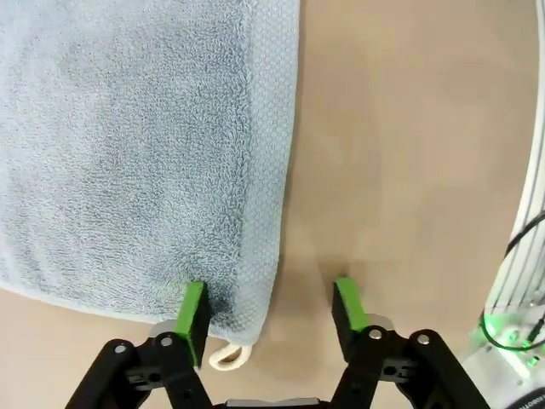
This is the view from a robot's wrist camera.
Prompt: farther from camera: the surface at (74, 336) than the surface at (73, 61)? True or false?
Response: True

Prompt: Tell me whether the surface at (374, 164) is closer to the camera than the surface at (355, 346). True or false?
Response: False

Prompt: How far does the surface at (504, 121) lie from the point of view of this shot? Roughly is fine.
Response: ~12 centimeters

Prompt: Of the surface at (404, 29) and the surface at (117, 254), which sits deeper in the scene?
Response: The surface at (117, 254)

